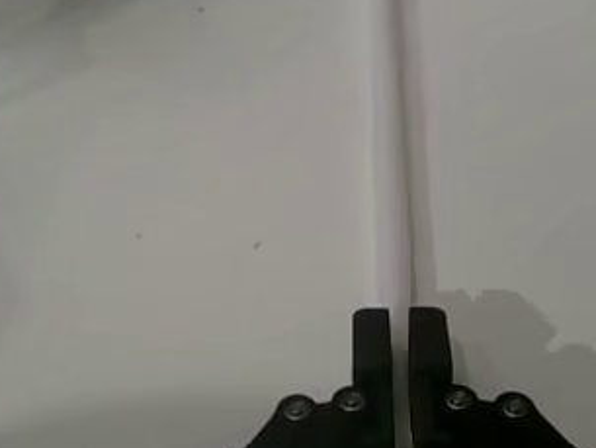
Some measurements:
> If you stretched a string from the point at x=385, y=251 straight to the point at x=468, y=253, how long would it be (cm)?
about 2.1 cm
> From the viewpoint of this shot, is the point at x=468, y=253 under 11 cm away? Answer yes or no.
no
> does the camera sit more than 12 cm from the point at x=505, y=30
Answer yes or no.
yes
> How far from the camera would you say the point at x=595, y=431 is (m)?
about 0.171 m
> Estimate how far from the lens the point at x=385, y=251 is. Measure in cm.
about 19.8 cm
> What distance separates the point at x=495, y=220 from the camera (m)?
about 0.200 m
